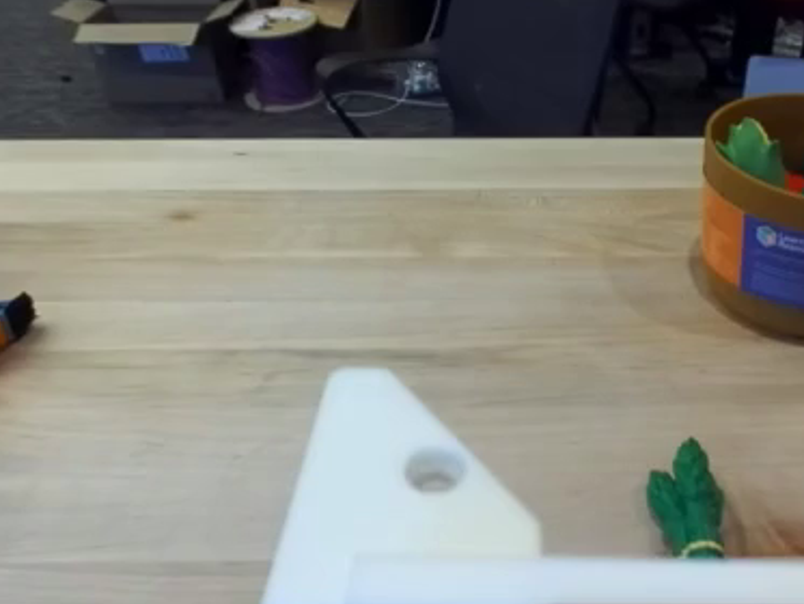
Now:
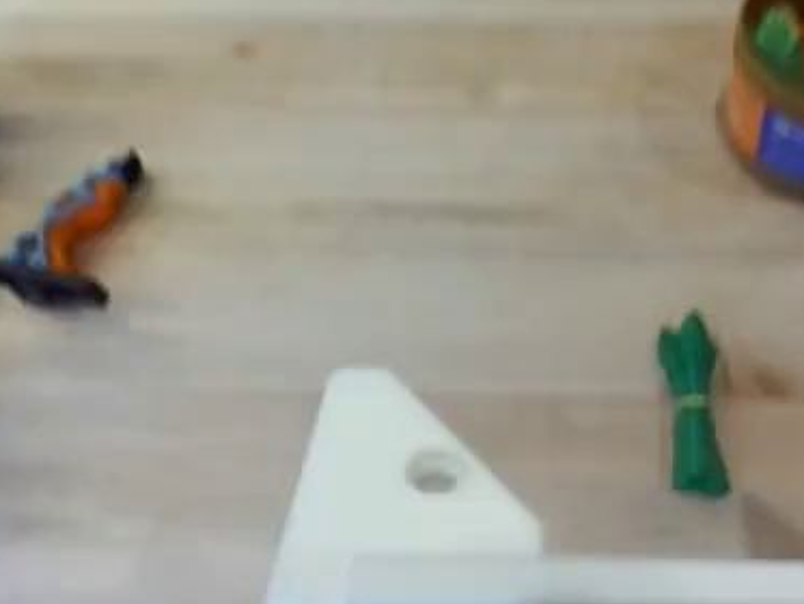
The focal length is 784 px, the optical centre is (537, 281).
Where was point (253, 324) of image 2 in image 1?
[126, 481]
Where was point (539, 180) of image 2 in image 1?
[497, 325]
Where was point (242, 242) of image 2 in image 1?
[134, 391]
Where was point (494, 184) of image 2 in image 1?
[445, 330]
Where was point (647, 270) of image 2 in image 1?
[626, 412]
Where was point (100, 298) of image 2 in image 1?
out of view
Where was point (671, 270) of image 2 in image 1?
[655, 411]
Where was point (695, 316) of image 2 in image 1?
[691, 443]
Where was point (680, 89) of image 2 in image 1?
[648, 245]
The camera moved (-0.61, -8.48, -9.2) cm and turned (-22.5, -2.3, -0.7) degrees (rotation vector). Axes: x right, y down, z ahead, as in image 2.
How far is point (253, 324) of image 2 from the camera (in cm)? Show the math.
In image 1: (126, 481)
Lens distortion: small
Corrected for the turn = (126, 481) rotated by (22.5, 2.3, 0.7) degrees = (173, 163)
Shift in y = 163 - 324 = -161 px
Pixels from centre = 163 - 281 = -118 px
Depth = (focal length × move down - pixels from centre × move ahead) / shift = (784 × (-8.48) - (-118) × (-9.2)) / (-161) = (-6648.32 - 1085.6) / (-161) = -7733.92 / (-161) = 48.0 cm
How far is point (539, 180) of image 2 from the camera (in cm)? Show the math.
In image 1: (497, 325)
Lens distortion: small
Corrected for the turn = (497, 325) rotated by (22.5, 2.3, 0.7) degrees = (529, 6)
Shift in y = 6 - 180 = -174 px
Pixels from centre = 6 - 281 = -275 px
Depth = (focal length × move down - pixels from centre × move ahead) / shift = (784 × (-8.48) - (-275) × (-9.2)) / (-174) = (-6648.32 - 2530) / (-174) = -9178.32 / (-174) = 52.7 cm
